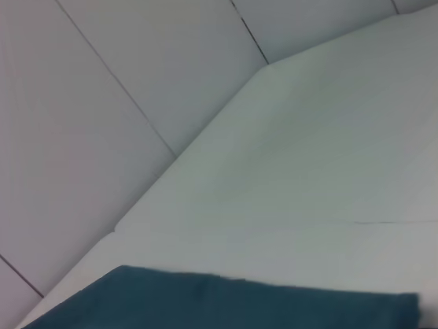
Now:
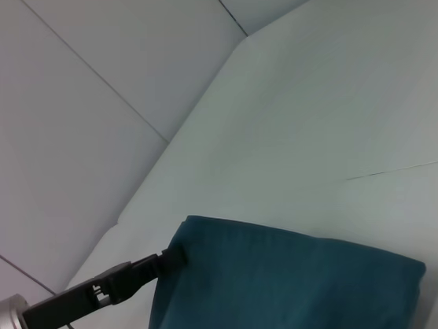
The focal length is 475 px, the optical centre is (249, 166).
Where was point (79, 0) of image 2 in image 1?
[109, 5]
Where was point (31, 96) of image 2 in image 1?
[48, 92]
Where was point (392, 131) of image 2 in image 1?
[409, 179]
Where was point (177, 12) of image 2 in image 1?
[203, 30]
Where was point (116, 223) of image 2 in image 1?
[112, 230]
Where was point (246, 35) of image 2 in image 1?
[267, 62]
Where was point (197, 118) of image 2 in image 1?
[208, 136]
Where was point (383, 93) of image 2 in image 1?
[402, 140]
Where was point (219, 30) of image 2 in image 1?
[241, 53]
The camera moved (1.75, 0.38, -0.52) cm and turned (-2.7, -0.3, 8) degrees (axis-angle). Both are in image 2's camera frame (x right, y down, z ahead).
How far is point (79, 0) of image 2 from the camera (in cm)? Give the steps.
In image 1: (109, 5)
Lens distortion: small
Corrected for the turn = (109, 5) rotated by (2.7, 0.3, -8) degrees = (87, 1)
Disparity in x = 87 - 79 = 8 px, too small to triangulate
Depth ≈ 94.7 cm
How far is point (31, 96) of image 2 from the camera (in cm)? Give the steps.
In image 1: (48, 92)
Lens distortion: small
Corrected for the turn = (48, 92) rotated by (2.7, 0.3, -8) degrees = (40, 98)
Disparity in x = 40 - 31 = 9 px, too small to triangulate
Depth ≈ 87.1 cm
